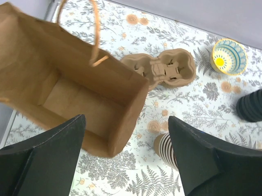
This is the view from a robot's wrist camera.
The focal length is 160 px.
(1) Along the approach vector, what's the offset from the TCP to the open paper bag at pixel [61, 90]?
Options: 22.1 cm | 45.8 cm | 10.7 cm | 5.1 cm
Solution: 22.1 cm
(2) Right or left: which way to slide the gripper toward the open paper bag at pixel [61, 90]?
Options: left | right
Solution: left
